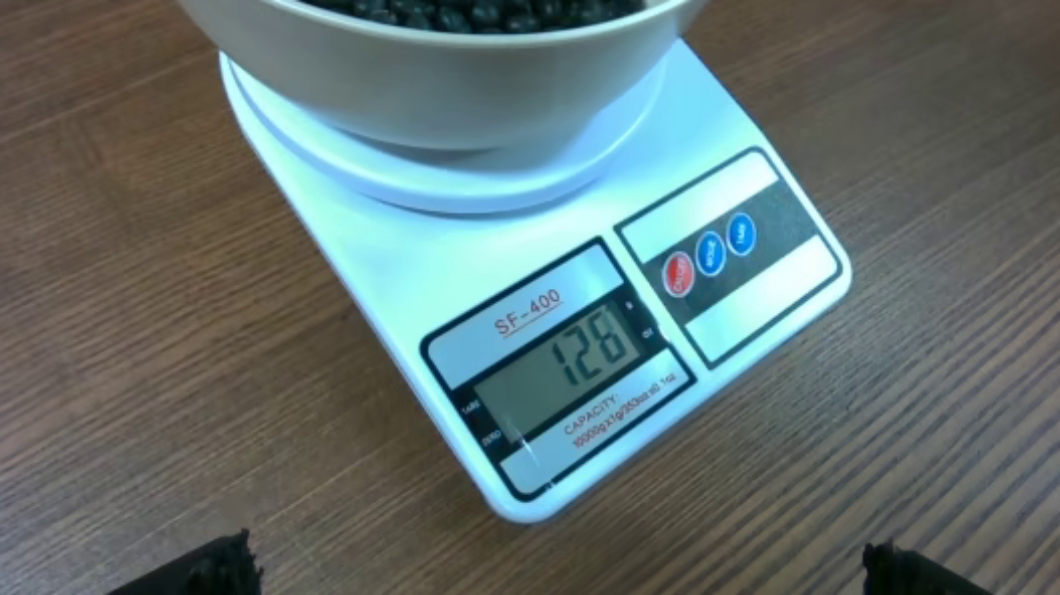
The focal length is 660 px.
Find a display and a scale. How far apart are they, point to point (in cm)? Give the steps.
Display: pixel (568, 364), depth ≈ 19.7 cm
Scale: pixel (582, 272), depth ≈ 20.5 cm
Offset across the image ≈ 2.9 cm
Depth offset = 20.5 − 19.7 = 0.8 cm
Total distance = √(offset across the image² + depth offset²) = √(2.9² + 0.8²) = 3.0 cm
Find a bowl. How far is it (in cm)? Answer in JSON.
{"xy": [439, 91], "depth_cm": 13.9}
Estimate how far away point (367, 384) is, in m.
0.204
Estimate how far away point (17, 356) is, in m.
0.187
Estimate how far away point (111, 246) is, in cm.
20.2
